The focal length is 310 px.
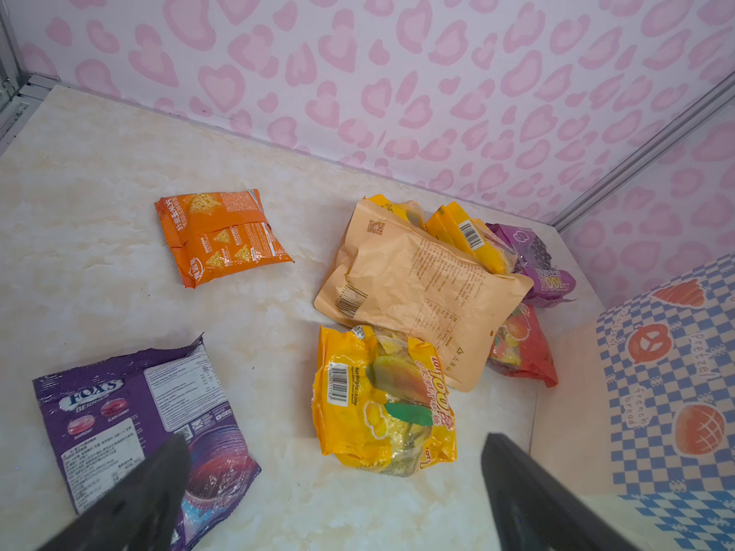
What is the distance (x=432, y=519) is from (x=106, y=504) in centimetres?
36.6

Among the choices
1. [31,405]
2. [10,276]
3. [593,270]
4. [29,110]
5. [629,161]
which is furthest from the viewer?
[593,270]

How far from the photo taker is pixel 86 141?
38.3 cm

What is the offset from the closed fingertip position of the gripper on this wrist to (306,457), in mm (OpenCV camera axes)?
(-54, 125, 220)

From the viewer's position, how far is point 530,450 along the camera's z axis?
0.461m

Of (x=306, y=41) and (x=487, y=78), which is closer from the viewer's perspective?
(x=306, y=41)

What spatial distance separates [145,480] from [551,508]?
0.303 ft

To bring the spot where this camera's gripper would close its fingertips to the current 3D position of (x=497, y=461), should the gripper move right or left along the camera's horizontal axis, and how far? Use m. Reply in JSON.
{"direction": "right", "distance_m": 0.047}

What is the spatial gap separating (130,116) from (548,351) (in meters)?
0.736

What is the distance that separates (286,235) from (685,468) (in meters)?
0.485

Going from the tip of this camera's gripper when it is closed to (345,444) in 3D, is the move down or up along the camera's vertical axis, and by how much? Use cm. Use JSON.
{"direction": "down", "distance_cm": 9.9}

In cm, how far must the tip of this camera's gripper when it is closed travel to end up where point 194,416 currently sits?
23.0

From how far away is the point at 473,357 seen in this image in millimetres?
441

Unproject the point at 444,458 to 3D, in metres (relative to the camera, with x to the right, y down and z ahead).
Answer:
(0.085, 0.194, 0.360)

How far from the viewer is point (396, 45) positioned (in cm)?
51.1

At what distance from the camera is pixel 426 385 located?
354mm

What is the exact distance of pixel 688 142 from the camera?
0.738 m

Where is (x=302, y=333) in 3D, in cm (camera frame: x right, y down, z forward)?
(-8.5, 6.8, 38.5)

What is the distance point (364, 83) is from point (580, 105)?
44.7cm

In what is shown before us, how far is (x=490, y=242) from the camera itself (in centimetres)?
51.7

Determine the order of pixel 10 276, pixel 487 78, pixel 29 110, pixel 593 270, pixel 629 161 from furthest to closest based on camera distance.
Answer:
1. pixel 593 270
2. pixel 629 161
3. pixel 487 78
4. pixel 29 110
5. pixel 10 276

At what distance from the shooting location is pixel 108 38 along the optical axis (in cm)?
41.3

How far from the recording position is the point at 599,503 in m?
0.361

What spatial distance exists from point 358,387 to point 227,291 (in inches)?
7.55

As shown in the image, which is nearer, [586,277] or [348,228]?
[348,228]

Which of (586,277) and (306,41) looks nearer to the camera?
(306,41)

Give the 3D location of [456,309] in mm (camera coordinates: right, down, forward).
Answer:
(114, 42, 423)
